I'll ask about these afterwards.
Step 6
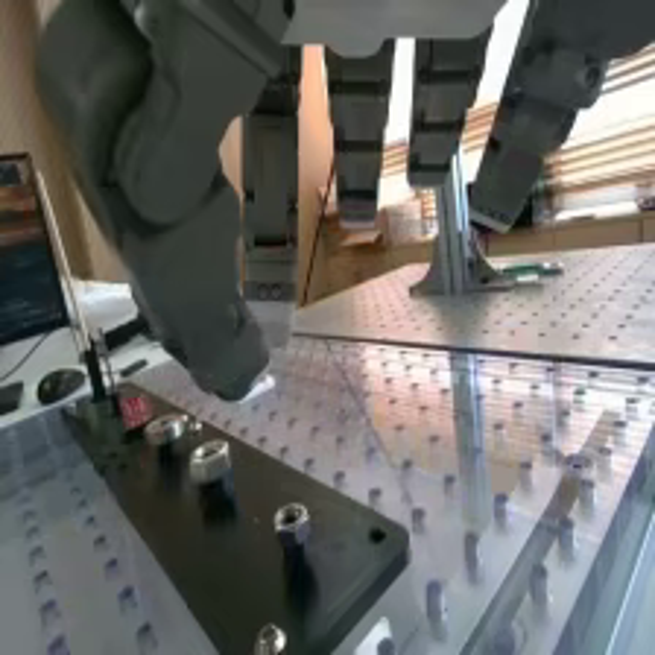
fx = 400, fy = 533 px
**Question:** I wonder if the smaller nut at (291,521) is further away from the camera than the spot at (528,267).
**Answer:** No

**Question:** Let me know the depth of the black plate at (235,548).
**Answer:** Approximately 6.4 inches

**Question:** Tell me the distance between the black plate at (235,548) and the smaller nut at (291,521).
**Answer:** Approximately 1.1 inches

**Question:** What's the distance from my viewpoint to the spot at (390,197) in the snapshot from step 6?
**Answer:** Approximately 128.6 inches

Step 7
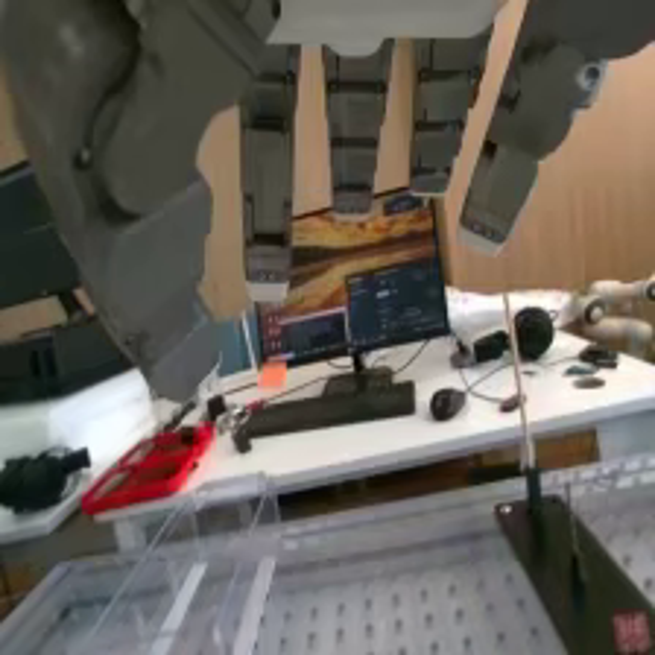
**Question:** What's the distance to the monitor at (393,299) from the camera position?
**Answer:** Approximately 43.4 inches

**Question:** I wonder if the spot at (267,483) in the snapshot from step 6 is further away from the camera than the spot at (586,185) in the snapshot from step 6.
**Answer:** No

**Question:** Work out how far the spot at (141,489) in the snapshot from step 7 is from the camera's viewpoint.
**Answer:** Approximately 31.0 inches

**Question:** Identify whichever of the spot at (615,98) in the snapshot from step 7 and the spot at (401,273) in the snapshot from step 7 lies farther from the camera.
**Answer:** The spot at (615,98) in the snapshot from step 7

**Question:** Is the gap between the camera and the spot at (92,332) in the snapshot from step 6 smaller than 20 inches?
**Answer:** No

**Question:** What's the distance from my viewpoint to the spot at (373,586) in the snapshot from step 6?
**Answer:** Approximately 5.3 inches

